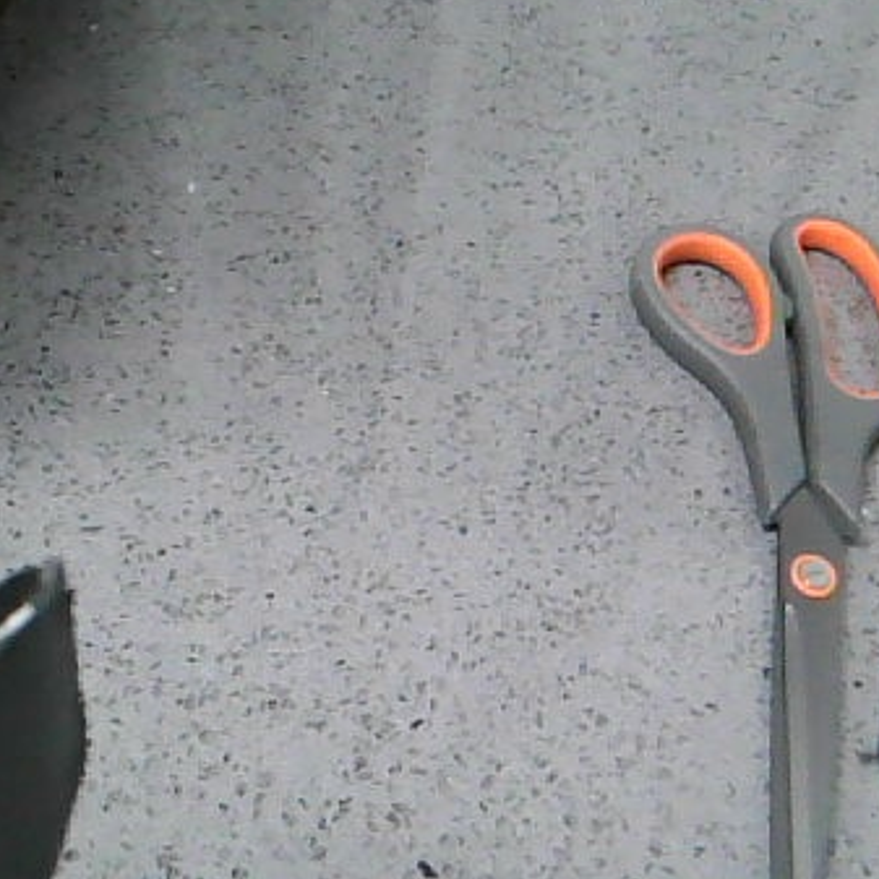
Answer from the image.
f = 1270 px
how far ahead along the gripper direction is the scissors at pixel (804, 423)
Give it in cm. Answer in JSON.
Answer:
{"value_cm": 19.1}
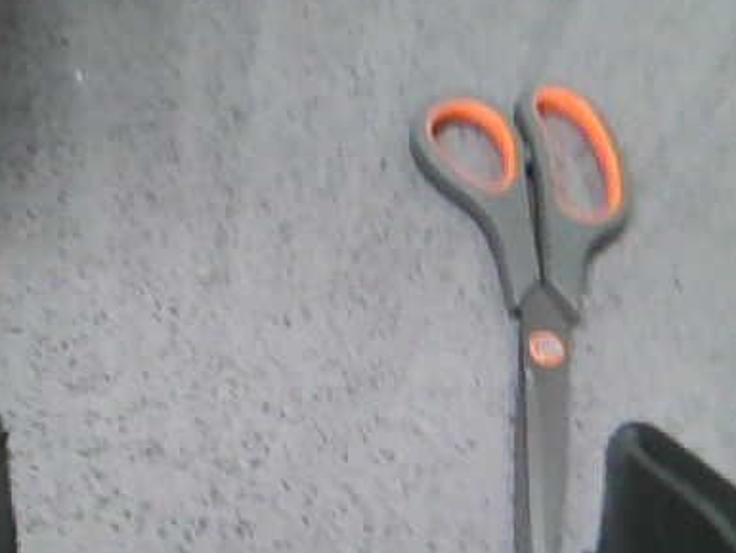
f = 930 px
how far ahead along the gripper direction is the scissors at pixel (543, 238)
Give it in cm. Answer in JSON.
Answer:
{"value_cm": 19.5}
